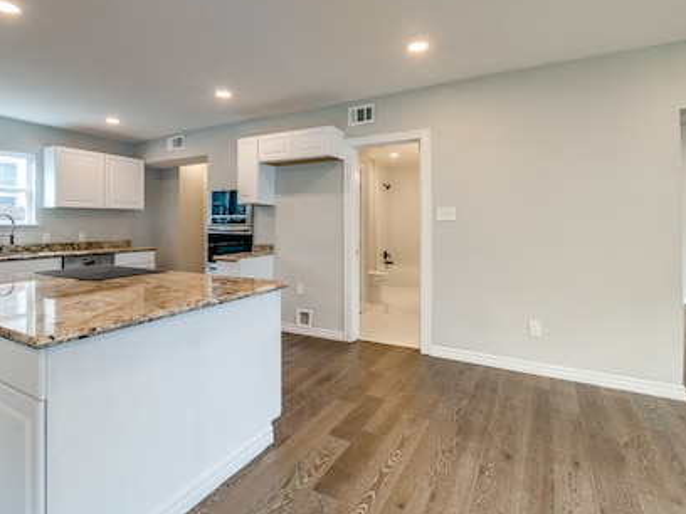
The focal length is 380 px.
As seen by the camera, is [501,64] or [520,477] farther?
[501,64]

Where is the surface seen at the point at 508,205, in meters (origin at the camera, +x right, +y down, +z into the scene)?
(1.39, -0.46, 3.28)

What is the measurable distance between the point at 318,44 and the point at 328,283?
237cm

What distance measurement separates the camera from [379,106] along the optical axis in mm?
3695

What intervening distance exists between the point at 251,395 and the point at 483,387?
1849 mm

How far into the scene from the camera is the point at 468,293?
3476 mm

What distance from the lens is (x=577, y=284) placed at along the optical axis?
3116mm

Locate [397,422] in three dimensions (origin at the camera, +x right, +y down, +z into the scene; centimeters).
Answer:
(33, 102, 247)

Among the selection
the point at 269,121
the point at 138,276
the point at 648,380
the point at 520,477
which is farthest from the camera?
the point at 269,121

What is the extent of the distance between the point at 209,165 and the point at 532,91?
146 inches

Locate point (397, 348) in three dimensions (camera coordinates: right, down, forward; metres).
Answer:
(0.52, 0.89, 3.88)

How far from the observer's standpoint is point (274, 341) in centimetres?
220

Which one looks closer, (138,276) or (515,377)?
(138,276)

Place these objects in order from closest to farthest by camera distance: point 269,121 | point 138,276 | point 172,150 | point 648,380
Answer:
1. point 138,276
2. point 648,380
3. point 269,121
4. point 172,150

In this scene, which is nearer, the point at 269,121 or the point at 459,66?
the point at 459,66

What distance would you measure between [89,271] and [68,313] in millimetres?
1453

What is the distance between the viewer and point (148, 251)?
17.1 ft

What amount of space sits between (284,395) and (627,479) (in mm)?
1969

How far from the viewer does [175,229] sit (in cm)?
594

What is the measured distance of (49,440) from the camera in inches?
46.3

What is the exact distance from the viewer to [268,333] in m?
2.14

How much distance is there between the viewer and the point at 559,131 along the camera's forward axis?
10.1 feet

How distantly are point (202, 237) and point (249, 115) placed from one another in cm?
247
